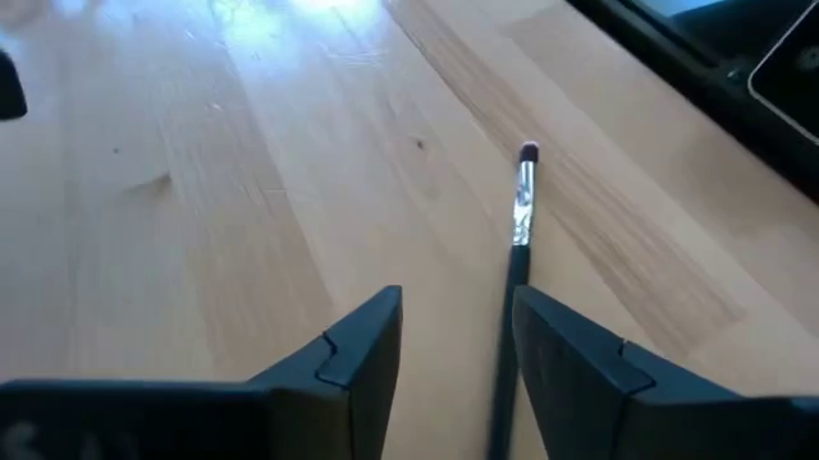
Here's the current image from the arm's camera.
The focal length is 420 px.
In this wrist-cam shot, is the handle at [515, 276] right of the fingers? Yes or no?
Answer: yes
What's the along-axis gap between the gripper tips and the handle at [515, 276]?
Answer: About 4.7 centimeters, forward only.
